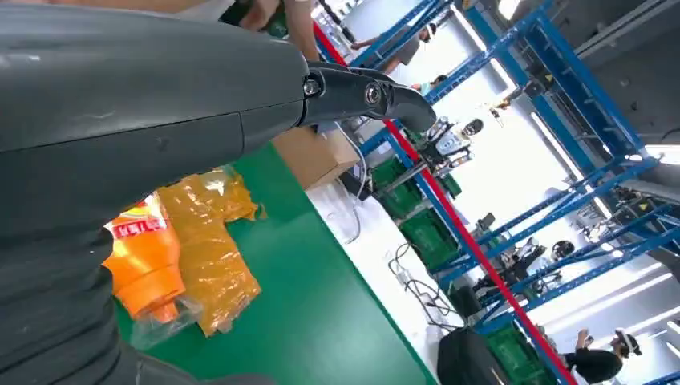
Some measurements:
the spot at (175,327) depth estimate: 0.34 meters.
